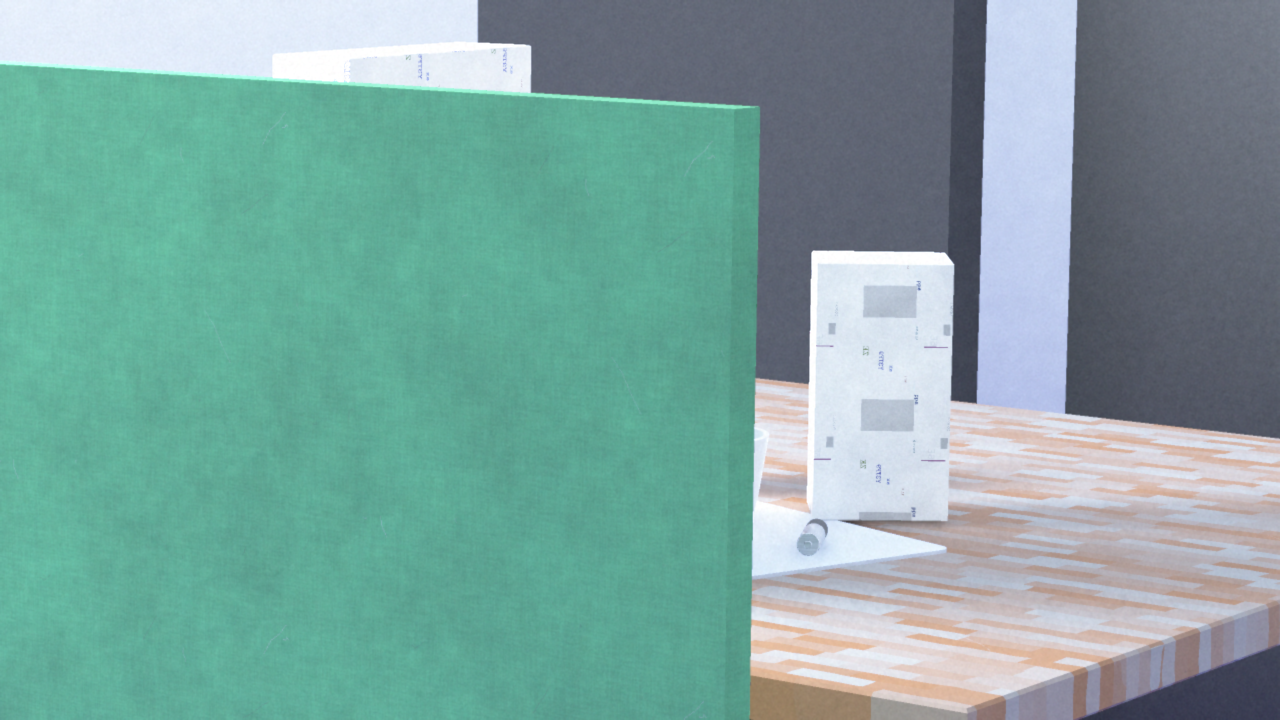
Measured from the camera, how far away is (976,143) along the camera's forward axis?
388.7 centimetres

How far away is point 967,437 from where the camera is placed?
2.641 meters

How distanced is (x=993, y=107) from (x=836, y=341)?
156.79 inches

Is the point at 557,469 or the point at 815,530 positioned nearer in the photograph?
the point at 557,469

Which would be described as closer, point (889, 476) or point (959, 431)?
point (889, 476)

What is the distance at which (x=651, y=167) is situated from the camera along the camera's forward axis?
158.2cm

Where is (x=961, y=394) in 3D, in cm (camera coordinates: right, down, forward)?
(35.6, 3.8, 391.0)

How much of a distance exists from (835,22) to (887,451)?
5.564ft

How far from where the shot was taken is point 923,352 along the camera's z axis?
2.268 m

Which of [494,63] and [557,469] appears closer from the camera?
[557,469]

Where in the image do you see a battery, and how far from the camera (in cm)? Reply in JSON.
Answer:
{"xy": [812, 537], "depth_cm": 216.2}

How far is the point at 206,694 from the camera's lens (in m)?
1.783

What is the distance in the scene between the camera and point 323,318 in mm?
1709

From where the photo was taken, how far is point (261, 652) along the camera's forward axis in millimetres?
1757

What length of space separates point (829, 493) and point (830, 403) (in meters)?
0.059

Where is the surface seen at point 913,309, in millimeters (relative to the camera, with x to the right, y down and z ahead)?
(175, -32, 2264)

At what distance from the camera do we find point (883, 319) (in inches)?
89.18

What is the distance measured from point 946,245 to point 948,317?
5.261ft
